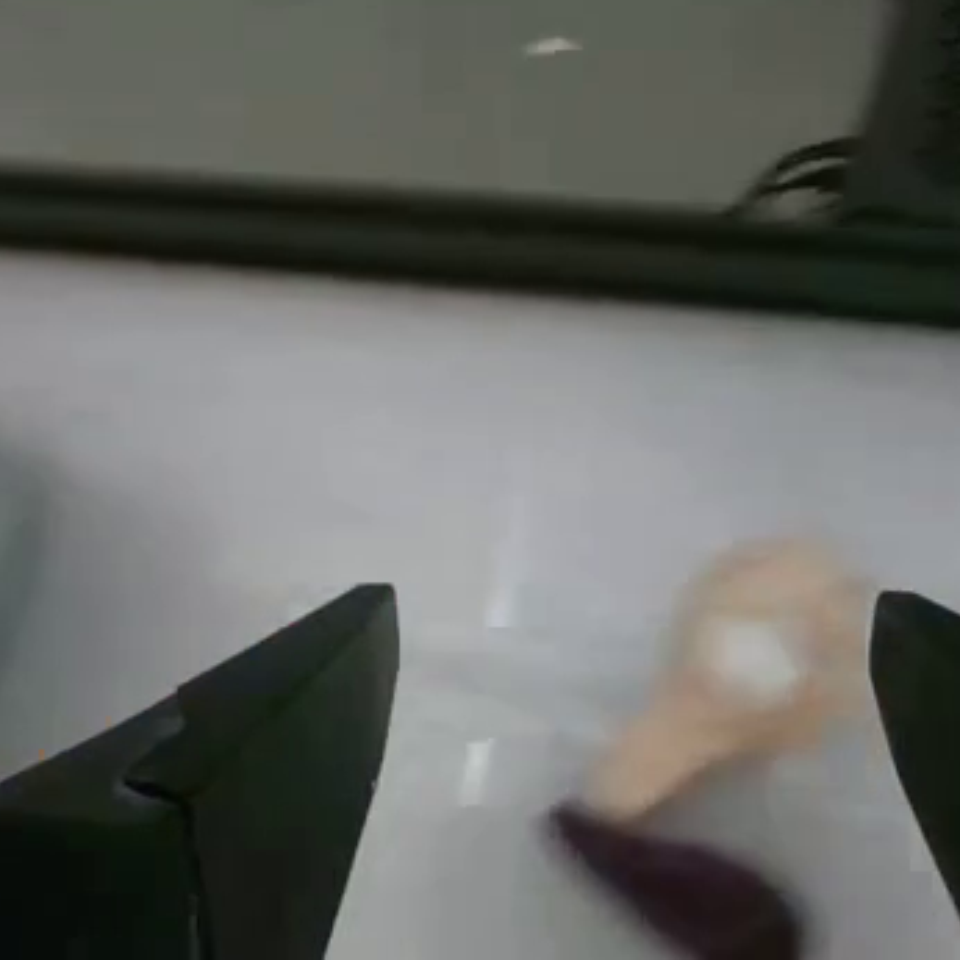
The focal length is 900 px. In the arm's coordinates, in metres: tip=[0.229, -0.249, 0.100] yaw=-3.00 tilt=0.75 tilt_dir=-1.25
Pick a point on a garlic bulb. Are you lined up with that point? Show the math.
Garlic bulb: at (750, 656)
Going straight down, the gripper lands at: (681, 700)
Offset right in the picture: about 0.014 m
Offset up in the picture: about 0.006 m
Picture right, in the arm's axes = (cos(yaw), sin(yaw)) = (cos(-3.00), sin(-3.00)) = (-0.990, -0.141)
Picture up, in the arm's axes = (-sin(yaw), cos(yaw)) = (0.141, -0.990)
Move = offset right * picture right + offset up * picture up = 0.014 * (-0.990, -0.141) + 0.006 * (0.141, -0.990) = (-0.013, -0.008) m
New position = tip + move = (0.229, -0.249) + (-0.013, -0.008) = (0.216, -0.257) m
Distance to move = sqrt((-0.013)^2 + (-0.008)^2) = 0.015 m
Lined up (within 0.02 m)? 0.015 < 0.02, so yes
